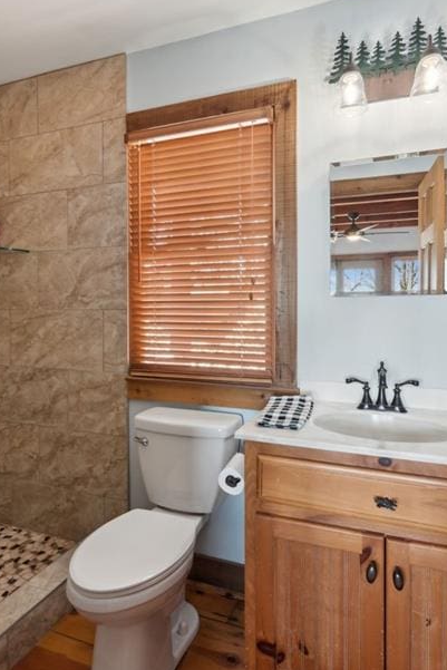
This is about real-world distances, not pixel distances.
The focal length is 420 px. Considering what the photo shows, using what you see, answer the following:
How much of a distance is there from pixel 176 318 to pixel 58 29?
4.60ft

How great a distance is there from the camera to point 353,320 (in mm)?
1681

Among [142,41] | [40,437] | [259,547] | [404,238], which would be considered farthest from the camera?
[40,437]

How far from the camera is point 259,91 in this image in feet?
5.78

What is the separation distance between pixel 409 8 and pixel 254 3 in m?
0.60

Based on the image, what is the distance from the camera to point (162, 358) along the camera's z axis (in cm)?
202

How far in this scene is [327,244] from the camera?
1703mm

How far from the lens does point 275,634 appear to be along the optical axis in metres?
1.32

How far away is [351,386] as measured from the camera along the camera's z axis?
5.51 ft

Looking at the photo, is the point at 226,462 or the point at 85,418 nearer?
the point at 226,462

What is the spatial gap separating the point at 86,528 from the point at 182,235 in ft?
5.20

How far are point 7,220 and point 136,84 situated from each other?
1.04 meters

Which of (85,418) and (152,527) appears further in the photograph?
(85,418)

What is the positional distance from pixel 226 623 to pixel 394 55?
7.68 ft

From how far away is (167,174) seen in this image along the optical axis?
6.41 feet

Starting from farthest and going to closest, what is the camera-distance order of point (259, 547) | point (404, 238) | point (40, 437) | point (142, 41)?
point (40, 437) → point (142, 41) → point (404, 238) → point (259, 547)

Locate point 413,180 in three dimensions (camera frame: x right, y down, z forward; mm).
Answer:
(717, -588, 1585)

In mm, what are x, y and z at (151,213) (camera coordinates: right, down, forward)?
(-348, -584, 1996)

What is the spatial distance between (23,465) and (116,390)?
0.79 m

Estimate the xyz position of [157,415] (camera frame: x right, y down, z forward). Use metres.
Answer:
(-0.28, 0.34, 1.77)

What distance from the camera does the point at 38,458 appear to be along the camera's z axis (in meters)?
2.32

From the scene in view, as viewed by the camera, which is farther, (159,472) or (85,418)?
(85,418)

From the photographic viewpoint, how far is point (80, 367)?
85.9 inches
